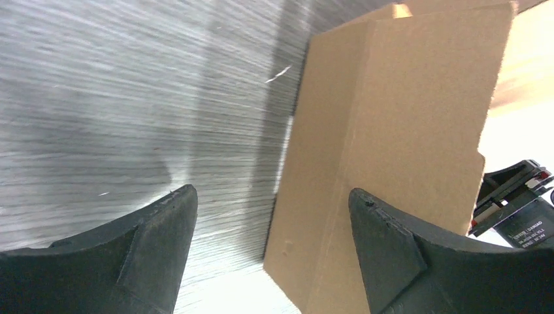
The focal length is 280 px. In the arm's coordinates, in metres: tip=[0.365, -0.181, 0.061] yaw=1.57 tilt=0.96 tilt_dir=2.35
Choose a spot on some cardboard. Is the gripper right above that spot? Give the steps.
Cardboard: at (398, 80)
Where the gripper would land: (222, 174)
Gap right in the image ≈ 0.048 m
Gap up in the image ≈ 0.057 m
Image right, in the arm's axes = (cos(yaw), sin(yaw)) = (cos(1.57), sin(1.57)) = (0.001, 1.000)
Image up, in the arm's axes = (-sin(yaw), cos(yaw)) = (-1.000, 0.001)
Move = gap right * image right + gap up * image up = 0.048 * (0.001, 1.000) + 0.057 * (-1.000, 0.001) = (-0.057, 0.048) m
Goal = tip + move = (0.365, -0.181) + (-0.057, 0.048) = (0.308, -0.133) m
Length of the move = sqrt((-0.057)^2 + 0.048^2) = 0.075 m
Lined up (within 0.02 m)? 0.075 >= 0.02, so no
